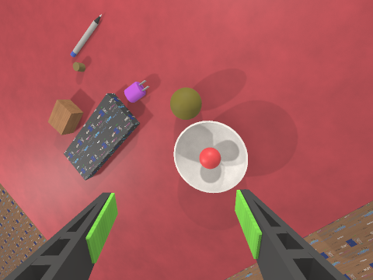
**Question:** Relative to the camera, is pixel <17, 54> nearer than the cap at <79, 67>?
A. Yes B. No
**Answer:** B

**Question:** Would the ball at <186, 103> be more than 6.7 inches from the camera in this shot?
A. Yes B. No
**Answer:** A

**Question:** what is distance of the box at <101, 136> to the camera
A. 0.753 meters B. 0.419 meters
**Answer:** B

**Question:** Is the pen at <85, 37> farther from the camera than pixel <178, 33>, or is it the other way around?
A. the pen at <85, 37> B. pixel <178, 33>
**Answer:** A

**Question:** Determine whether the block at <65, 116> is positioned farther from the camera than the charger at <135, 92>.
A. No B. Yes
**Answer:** B

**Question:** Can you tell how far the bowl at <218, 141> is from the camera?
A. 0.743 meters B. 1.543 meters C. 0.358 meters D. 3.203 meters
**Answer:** C

